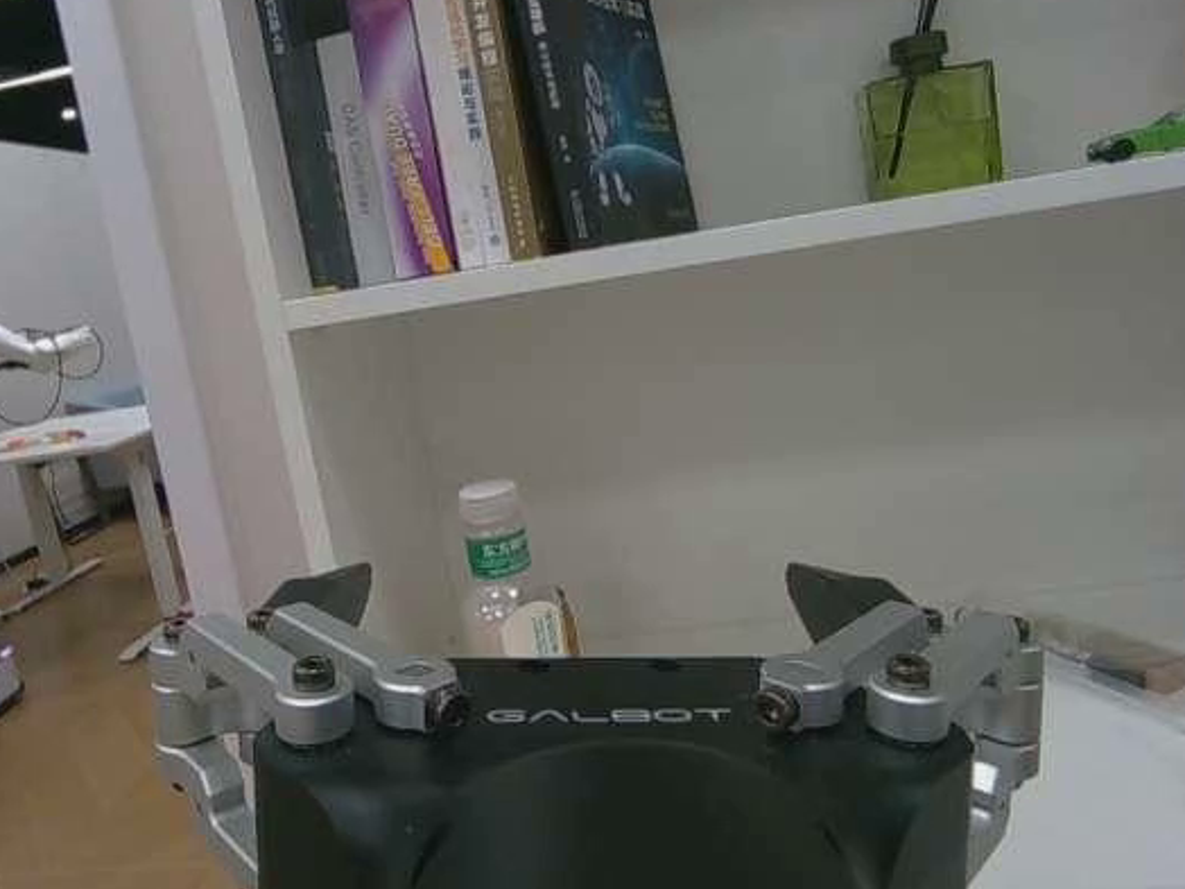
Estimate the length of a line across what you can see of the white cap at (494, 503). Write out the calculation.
True span ≈ 3.9 cm
Edge pixels: (460, 503), (519, 503)
Apparent span = 519 − 460 = 59 px
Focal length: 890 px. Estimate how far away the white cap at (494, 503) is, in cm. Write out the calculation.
Distance from the camera = focal length × true span / apparent span = 890 × 3.9 / 59 = 58.8 cm
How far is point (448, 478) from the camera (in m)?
0.801
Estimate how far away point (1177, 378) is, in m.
0.707
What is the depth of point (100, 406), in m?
4.560
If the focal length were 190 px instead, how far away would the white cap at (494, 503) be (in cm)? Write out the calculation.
Distance from the camera = focal length × true span / apparent span = 190 × 3.9 / 59 = 12.6 cm
